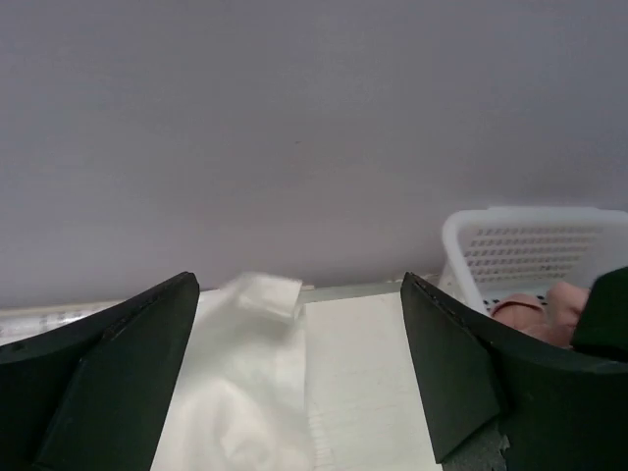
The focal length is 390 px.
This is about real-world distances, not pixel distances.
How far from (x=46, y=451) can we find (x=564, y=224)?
422 millimetres

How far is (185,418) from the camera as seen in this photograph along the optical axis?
0.30 metres

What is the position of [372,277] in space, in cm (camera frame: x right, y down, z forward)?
(6.3, 3.9, 41.7)

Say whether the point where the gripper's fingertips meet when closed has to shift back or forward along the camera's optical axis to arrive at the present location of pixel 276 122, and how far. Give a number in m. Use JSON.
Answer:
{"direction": "forward", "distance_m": 0.072}

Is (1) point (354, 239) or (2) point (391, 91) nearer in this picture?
(2) point (391, 91)

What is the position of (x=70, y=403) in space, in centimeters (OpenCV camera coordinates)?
(-4.7, 3.1, 7.4)

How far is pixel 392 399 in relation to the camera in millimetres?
341

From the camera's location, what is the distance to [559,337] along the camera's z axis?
0.985 ft

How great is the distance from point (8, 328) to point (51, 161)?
18.7 centimetres

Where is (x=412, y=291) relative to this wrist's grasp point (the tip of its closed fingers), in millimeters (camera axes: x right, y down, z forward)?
(42, 2, -12)

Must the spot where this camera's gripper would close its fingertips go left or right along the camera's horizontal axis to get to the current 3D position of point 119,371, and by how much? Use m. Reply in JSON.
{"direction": "left", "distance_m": 0.041}

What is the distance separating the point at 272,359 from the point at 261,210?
138mm

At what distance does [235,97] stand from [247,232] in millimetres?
123

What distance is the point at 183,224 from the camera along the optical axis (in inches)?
10.95

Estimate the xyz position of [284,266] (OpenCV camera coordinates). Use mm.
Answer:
(-28, 23, 358)

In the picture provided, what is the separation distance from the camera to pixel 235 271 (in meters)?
0.35

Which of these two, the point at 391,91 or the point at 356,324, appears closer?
the point at 391,91

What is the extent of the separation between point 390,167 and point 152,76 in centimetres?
16.4

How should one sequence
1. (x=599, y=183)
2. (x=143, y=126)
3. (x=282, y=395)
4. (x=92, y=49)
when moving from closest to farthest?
(x=92, y=49) < (x=143, y=126) < (x=282, y=395) < (x=599, y=183)

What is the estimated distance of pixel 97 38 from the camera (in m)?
0.16

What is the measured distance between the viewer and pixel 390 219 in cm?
33.2

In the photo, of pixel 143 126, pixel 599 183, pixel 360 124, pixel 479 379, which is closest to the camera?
pixel 479 379

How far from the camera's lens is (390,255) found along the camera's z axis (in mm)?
386

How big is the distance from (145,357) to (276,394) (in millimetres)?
237

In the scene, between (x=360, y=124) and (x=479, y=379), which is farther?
(x=360, y=124)

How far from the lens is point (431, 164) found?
0.28 m

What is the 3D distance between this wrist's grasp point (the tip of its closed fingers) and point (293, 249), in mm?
191
